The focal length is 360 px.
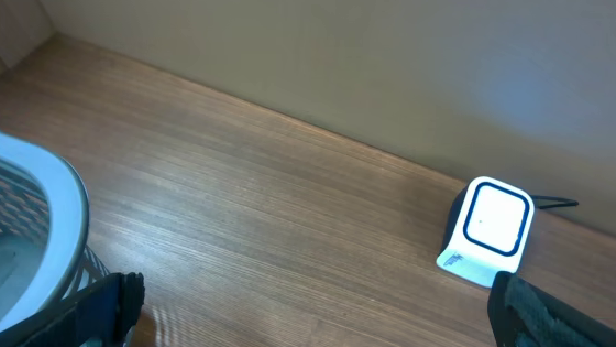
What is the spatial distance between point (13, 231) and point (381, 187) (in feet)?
1.592

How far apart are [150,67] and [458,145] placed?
0.544 metres

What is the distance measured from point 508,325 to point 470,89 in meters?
0.418

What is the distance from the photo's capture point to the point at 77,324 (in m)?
0.075

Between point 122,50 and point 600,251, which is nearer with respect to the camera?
point 600,251

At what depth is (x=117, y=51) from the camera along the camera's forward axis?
2.144ft

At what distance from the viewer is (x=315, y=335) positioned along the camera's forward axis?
1.449ft

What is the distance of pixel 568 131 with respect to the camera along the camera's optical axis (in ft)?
1.440

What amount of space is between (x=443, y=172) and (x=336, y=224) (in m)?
0.207

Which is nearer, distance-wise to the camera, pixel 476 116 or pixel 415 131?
pixel 476 116

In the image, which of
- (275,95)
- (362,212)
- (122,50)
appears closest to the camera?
(362,212)

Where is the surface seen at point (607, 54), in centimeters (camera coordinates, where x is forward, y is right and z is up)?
(35.2, 30.4, 12.0)

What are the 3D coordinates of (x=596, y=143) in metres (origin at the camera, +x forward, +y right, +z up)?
(0.437, 0.362, 0.037)

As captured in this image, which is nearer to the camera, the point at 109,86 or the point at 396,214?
the point at 396,214

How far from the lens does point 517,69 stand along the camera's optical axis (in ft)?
1.319

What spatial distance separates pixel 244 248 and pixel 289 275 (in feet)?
0.236

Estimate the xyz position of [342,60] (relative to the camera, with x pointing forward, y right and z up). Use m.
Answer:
(0.483, 0.047, 0.154)

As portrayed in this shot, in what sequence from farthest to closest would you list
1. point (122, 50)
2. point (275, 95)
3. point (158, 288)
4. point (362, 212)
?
point (122, 50), point (275, 95), point (362, 212), point (158, 288)

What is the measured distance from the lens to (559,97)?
0.408 m

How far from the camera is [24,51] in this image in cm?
62.5

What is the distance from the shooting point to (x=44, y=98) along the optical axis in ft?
1.924

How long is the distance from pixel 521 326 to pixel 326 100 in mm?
499

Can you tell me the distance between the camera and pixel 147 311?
0.439 meters
